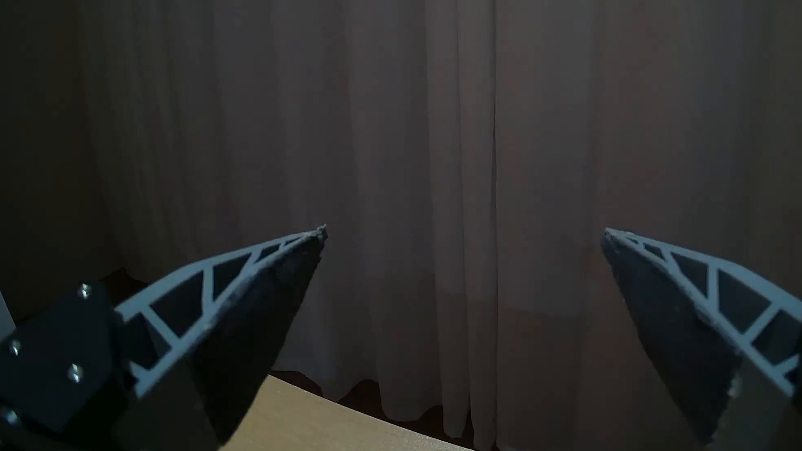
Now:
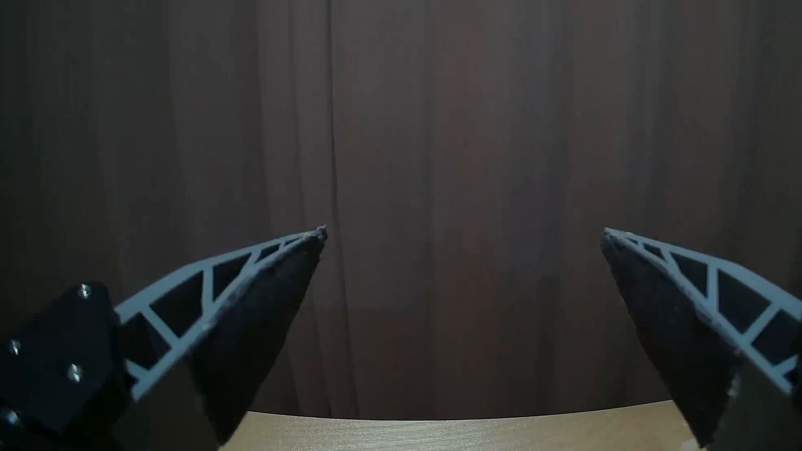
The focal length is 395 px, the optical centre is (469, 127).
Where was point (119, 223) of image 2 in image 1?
[298, 202]
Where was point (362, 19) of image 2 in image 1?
[527, 14]
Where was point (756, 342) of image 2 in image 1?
on the gripper
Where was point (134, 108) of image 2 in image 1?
[315, 100]
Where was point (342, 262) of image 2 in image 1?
[497, 261]
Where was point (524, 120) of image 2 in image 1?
[710, 126]
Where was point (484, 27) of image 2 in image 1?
[665, 16]
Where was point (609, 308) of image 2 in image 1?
hidden
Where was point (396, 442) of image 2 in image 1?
out of view
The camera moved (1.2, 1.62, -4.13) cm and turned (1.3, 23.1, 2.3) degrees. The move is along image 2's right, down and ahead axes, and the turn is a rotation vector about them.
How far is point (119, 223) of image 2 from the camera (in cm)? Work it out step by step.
In image 1: (298, 202)
Lens distortion: too large to triangulate
Estimated depth ≈ 74.1 cm
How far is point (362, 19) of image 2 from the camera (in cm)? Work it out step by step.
In image 1: (527, 14)
Lens distortion: small
With the camera's turn undone = (527, 14) rotated by (-1.3, -23.1, -2.3) degrees = (361, 22)
Shift in y = 22 − 19 = 3 px, too small to triangulate
Estimated depth ≈ 69.3 cm
